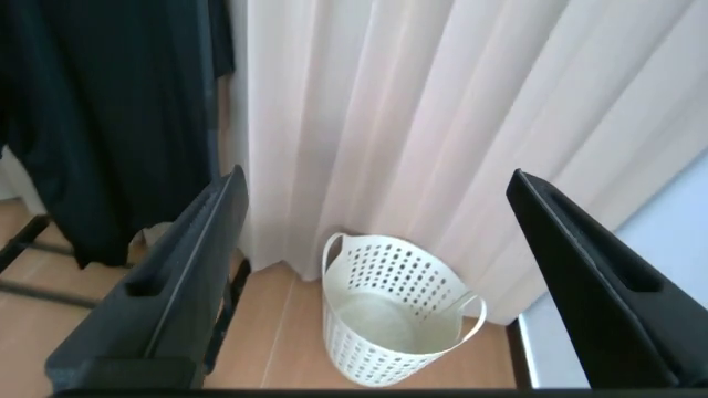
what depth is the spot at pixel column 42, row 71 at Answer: Approximately 62.9 cm.
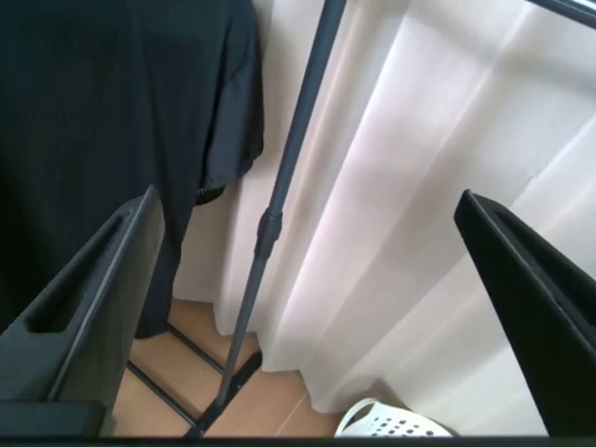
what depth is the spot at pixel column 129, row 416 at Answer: Approximately 102.9 cm.
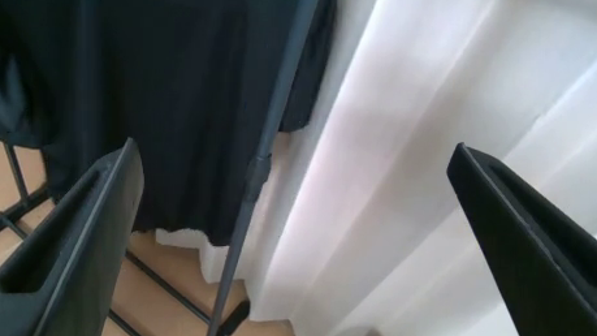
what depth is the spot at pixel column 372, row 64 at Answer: Approximately 60.3 cm.
